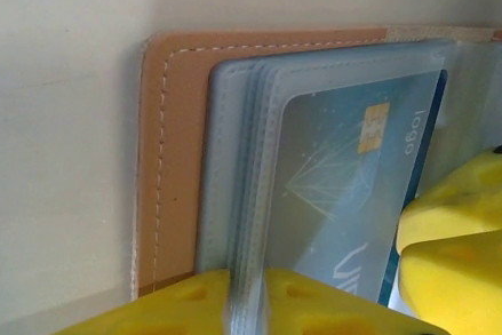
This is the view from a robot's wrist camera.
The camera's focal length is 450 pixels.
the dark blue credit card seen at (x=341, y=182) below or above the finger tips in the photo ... Above
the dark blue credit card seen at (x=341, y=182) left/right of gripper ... Right
